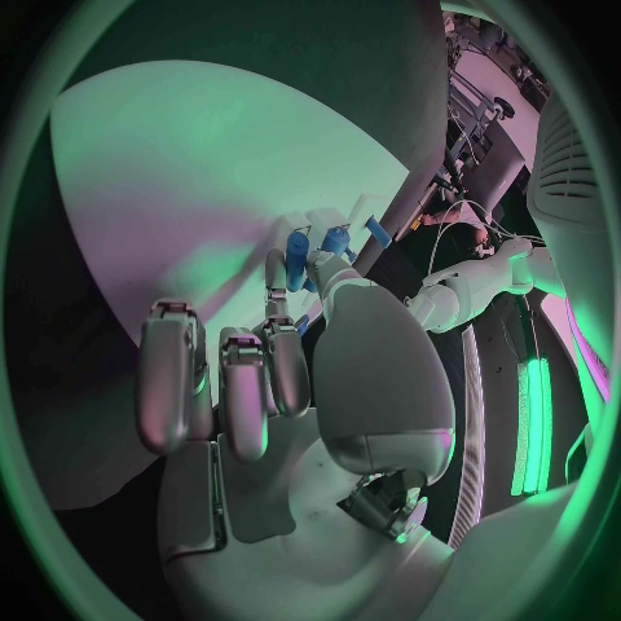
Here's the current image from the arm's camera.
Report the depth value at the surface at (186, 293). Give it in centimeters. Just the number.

9.1

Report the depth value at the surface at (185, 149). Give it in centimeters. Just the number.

4.4

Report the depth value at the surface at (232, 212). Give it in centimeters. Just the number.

8.2

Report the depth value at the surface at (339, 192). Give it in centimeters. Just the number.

14.1

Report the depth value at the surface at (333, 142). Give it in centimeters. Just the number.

9.5

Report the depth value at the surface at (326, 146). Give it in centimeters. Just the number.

9.4

